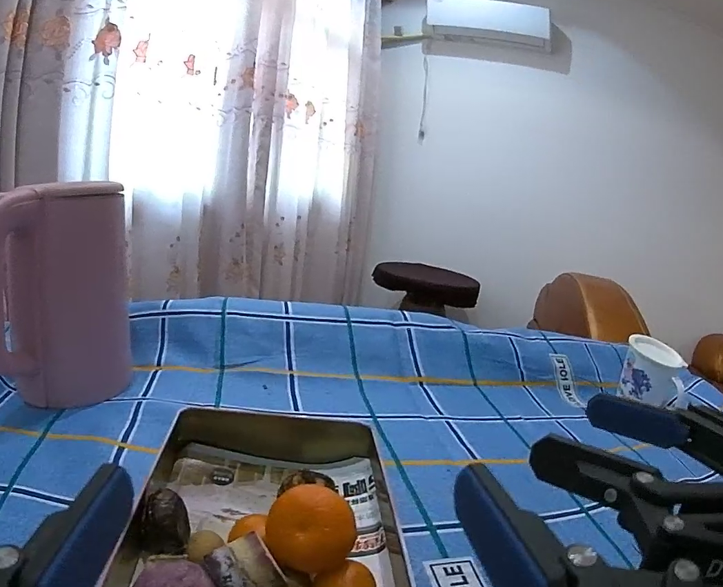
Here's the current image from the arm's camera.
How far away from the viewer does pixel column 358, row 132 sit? 238.9 cm.
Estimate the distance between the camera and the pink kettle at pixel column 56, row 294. 30.2 cm.
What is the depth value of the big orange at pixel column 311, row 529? 18.1 cm.
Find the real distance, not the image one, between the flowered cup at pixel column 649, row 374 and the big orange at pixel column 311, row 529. 53.0 cm.
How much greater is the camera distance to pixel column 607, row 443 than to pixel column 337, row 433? 10.3 cm.
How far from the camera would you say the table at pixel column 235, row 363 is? 45.9 cm.
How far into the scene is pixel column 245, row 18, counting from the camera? 125.1 cm.
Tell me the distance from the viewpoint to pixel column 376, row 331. 52.8 cm.
